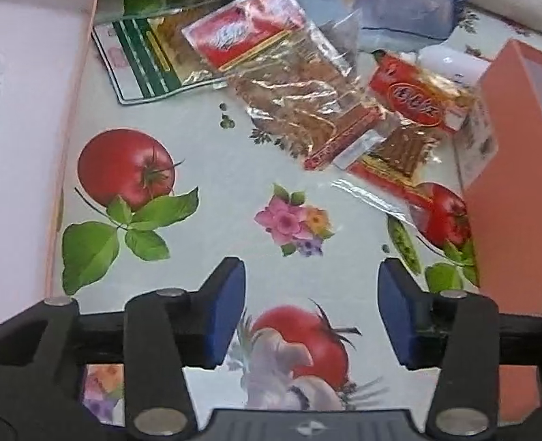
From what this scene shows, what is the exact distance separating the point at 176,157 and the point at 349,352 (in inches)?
7.09

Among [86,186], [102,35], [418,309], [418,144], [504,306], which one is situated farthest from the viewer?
[418,144]

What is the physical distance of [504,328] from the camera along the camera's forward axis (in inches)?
3.73

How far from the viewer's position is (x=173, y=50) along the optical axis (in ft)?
1.342

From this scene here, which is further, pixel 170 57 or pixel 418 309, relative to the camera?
pixel 170 57

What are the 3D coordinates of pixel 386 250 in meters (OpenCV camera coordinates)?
(0.087, 0.023, 0.378)

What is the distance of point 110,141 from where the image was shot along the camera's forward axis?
1.138 feet

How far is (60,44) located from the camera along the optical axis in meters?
0.372

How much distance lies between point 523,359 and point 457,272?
0.311 metres

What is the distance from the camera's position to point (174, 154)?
36.1 centimetres

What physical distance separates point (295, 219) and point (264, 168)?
0.047 meters

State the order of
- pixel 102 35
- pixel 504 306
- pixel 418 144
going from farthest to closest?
pixel 418 144 → pixel 102 35 → pixel 504 306

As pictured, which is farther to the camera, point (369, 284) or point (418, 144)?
point (418, 144)

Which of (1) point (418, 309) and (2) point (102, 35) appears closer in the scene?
(1) point (418, 309)

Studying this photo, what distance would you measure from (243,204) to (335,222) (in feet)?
0.232

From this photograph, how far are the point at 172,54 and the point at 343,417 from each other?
1.283 feet

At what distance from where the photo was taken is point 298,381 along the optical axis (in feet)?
0.987

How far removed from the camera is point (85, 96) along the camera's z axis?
0.359 meters

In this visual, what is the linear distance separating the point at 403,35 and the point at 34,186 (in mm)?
396

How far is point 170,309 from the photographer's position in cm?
10.4

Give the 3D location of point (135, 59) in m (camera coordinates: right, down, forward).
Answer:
(-0.113, -0.129, 0.392)

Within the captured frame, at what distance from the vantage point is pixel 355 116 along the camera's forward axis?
423 millimetres

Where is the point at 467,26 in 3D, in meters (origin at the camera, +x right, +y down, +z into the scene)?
(0.256, -0.249, 0.598)
